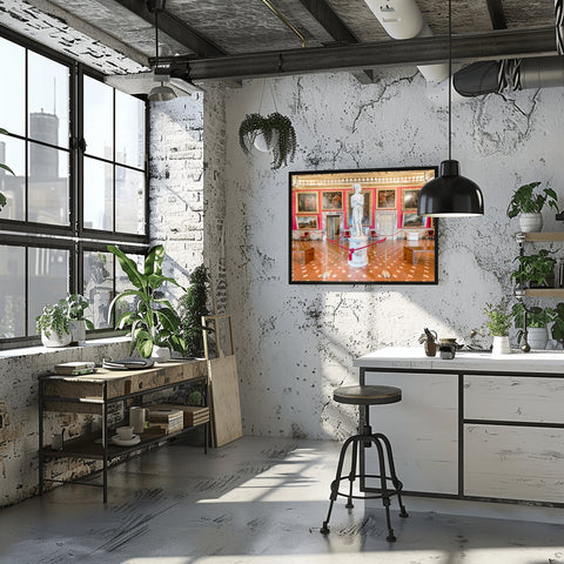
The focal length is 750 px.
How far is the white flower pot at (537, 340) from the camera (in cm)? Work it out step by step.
Edges: (537, 327), (537, 350)
True span ≈ 18.9 cm
Apparent span = 350 - 327 = 23 px
Depth = focal length · true span / apparent span = 750 · 18.9 / 23 = 616.3 cm
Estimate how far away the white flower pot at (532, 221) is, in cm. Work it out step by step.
Edges: (518, 223), (542, 223)
True span ≈ 20.5 cm
Apparent span = 542 - 518 = 24 px
Depth = focal length · true span / apparent span = 750 · 20.5 / 24 = 640.6 cm
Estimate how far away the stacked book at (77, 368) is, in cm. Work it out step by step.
Edges: (53, 368), (95, 368)
True span ≈ 29.1 cm
Apparent span = 95 - 53 = 42 px
Depth = focal length · true span / apparent span = 750 · 29.1 / 42 = 519.6 cm
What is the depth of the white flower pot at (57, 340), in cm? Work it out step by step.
Edges: (40, 338), (71, 338)
True span ≈ 22.9 cm
Apparent span = 71 - 40 = 31 px
Depth = focal length · true span / apparent span = 750 · 22.9 / 31 = 554.0 cm
